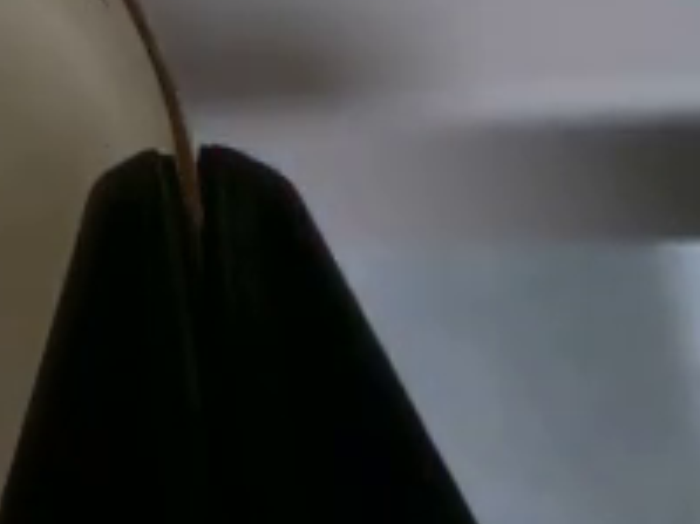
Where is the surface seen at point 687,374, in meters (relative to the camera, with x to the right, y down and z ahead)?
(0.156, 0.052, 0.593)

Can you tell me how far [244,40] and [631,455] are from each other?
433mm

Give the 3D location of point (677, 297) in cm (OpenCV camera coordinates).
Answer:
(15.2, 1.6, 59.5)

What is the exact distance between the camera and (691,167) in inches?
18.65

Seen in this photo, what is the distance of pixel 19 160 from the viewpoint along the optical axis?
150 millimetres

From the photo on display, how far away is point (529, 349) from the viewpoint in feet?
1.95

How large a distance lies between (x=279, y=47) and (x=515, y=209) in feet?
0.91

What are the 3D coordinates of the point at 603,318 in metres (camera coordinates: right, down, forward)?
(0.119, 0.026, 0.595)

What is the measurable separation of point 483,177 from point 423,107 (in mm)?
268

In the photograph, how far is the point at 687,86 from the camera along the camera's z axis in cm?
20.6

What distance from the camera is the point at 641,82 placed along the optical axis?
0.674 feet

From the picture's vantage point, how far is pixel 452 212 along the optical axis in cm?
47.4

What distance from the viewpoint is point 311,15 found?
207 millimetres

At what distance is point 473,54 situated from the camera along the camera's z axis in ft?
0.68

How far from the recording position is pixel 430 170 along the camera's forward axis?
1.554 feet

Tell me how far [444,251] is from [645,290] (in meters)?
0.16
